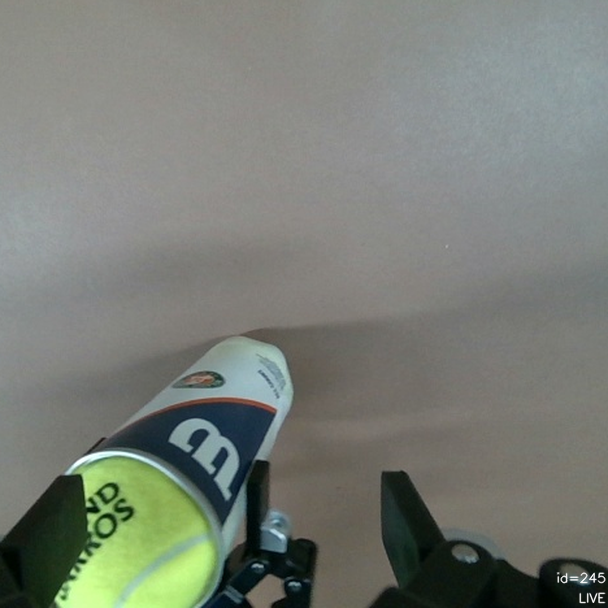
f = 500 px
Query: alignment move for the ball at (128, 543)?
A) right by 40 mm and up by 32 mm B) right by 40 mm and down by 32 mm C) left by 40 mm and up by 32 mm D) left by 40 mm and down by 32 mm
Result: D)
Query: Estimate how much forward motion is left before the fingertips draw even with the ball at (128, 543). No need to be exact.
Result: 15 mm
